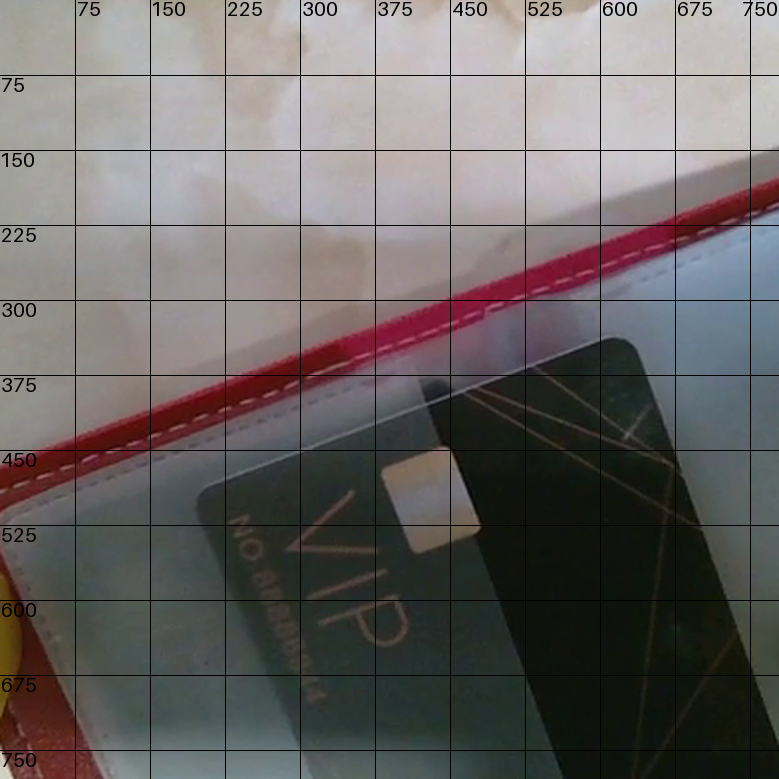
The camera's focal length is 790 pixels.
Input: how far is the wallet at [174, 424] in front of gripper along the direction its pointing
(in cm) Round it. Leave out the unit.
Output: 1
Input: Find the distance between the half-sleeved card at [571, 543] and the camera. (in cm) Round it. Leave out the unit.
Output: 9
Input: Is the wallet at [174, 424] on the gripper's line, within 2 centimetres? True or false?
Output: false
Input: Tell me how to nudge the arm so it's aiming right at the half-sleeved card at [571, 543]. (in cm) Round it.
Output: right: 2, up: 1
